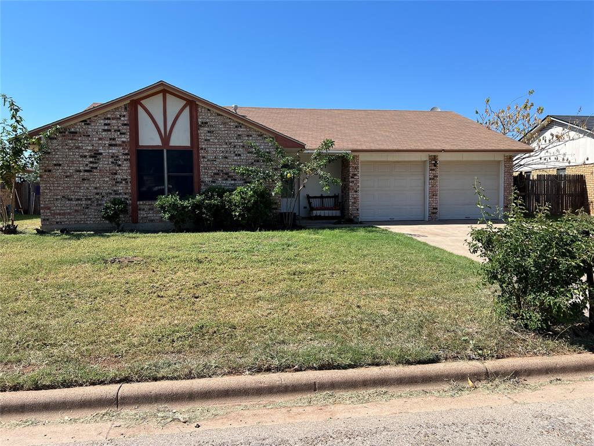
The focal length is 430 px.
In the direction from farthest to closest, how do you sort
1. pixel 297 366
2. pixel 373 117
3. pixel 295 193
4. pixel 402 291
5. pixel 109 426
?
pixel 373 117 → pixel 295 193 → pixel 402 291 → pixel 297 366 → pixel 109 426

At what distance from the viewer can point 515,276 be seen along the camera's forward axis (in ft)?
15.3

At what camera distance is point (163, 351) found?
4.21m

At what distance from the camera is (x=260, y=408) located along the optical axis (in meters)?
3.56

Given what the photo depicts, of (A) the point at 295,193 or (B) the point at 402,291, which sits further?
(A) the point at 295,193

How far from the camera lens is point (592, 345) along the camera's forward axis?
14.7 feet

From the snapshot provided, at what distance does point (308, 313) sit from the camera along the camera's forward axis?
5.15 metres

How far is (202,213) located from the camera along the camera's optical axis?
38.1 feet

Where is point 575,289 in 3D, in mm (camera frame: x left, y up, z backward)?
(-2859, -681, -4410)

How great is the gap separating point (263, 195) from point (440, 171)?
25.1 ft

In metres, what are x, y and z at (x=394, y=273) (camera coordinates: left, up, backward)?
(-1.55, -0.80, -6.87)

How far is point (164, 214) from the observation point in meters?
11.4

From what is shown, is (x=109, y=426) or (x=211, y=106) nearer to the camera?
(x=109, y=426)

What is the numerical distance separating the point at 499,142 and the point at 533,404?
1463 cm

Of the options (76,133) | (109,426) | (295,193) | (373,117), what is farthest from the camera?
(373,117)

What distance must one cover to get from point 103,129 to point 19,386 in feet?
32.1

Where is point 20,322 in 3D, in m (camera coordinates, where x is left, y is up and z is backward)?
(3.07, -1.10, -4.78)

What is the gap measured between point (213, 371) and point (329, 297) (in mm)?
2209

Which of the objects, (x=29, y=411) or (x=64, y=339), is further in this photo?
(x=64, y=339)

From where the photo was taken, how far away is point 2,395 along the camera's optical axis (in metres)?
3.54

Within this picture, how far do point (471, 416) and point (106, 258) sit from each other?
6200 mm

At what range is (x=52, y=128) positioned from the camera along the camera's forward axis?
37.7ft

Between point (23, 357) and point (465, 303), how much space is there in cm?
500
